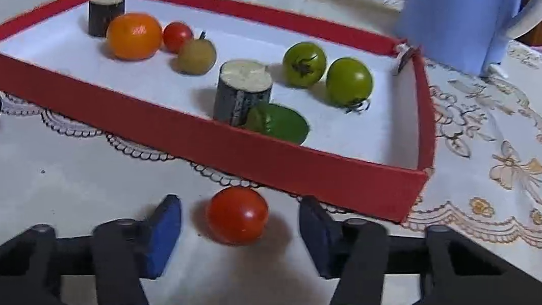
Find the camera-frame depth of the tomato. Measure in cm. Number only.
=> 15.7
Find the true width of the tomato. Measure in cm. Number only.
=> 2.9
